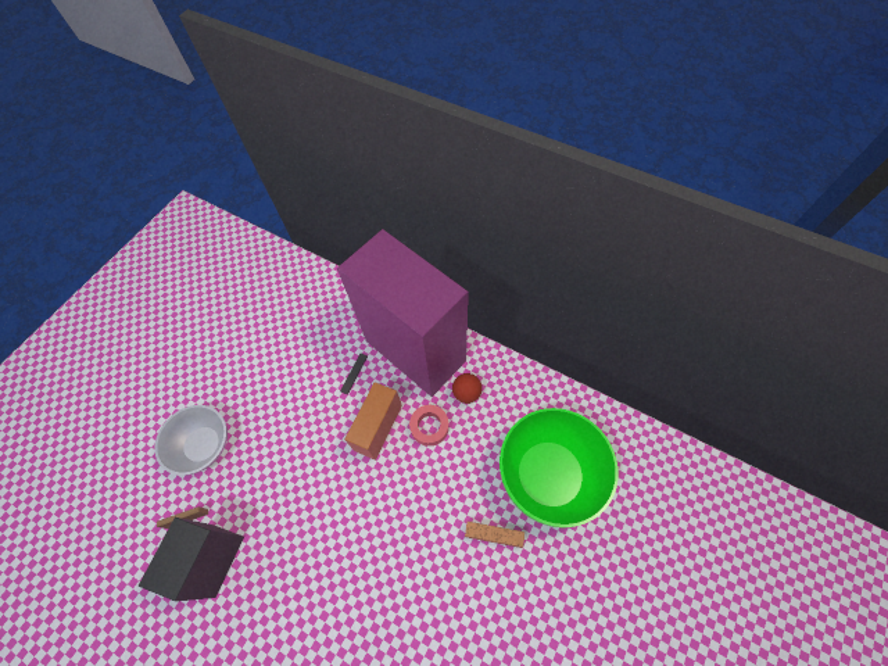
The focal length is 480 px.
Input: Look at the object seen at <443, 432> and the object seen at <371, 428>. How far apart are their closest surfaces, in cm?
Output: 2.3 cm
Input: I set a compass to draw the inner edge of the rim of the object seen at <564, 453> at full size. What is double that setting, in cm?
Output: 13.7 cm
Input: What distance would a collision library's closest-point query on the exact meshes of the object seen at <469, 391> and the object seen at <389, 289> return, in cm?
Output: 1.3 cm
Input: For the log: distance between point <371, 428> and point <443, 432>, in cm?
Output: 10.2 cm
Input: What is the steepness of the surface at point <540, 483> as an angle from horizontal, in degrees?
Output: 0°
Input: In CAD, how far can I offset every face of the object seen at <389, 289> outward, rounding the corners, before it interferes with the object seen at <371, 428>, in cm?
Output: 3.8 cm
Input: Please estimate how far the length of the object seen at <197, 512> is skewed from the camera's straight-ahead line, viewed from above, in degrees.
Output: 74°
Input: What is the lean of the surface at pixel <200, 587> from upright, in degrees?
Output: 0°
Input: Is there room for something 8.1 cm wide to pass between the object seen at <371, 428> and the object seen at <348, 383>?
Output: Nope
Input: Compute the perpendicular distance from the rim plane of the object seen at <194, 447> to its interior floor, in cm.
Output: 2.9 cm
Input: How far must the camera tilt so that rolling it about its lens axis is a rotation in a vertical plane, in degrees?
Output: 63°
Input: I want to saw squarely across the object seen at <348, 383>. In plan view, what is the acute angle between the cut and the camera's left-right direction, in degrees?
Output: 26°
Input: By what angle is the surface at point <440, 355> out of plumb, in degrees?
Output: 0°
